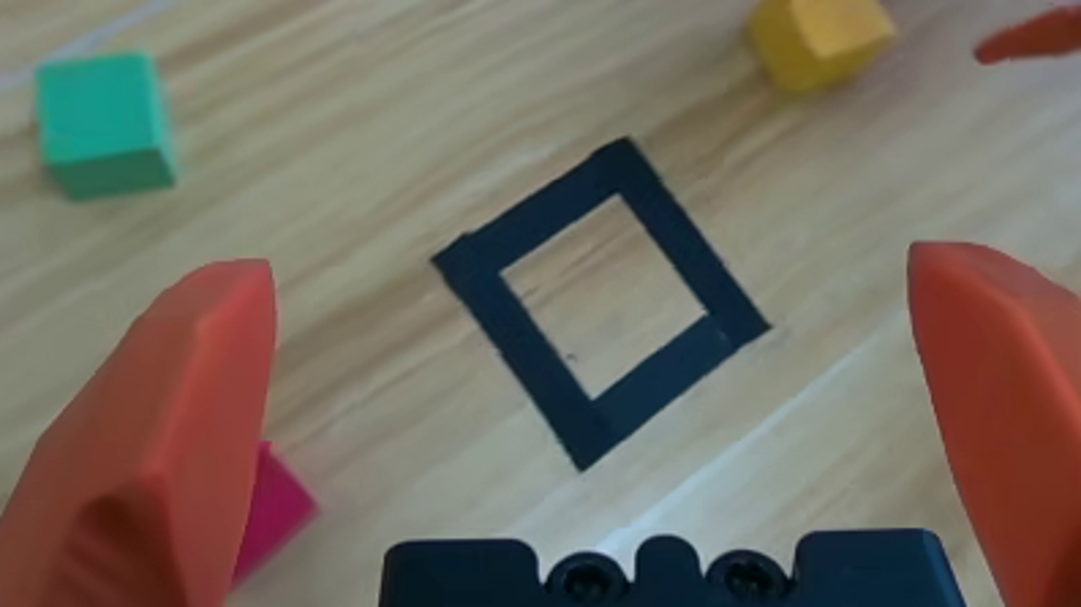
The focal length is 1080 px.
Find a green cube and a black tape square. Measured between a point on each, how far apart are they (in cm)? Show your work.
Green cube: pixel (99, 107), depth ≈ 38.7 cm
Black tape square: pixel (589, 425), depth ≈ 42.0 cm
Difference across the image ≈ 21.6 cm
Depth difference = 42.0 - 38.7 = 3.3 cm
Total distance = sqrt(difference across the image^2 + depth difference^2) = sqrt(21.6^2 + 3.3^2) = 21.9 cm
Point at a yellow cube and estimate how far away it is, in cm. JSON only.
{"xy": [818, 25], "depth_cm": 44.7}
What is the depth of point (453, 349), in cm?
42.1
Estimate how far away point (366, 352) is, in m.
0.415
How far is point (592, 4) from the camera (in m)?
0.480
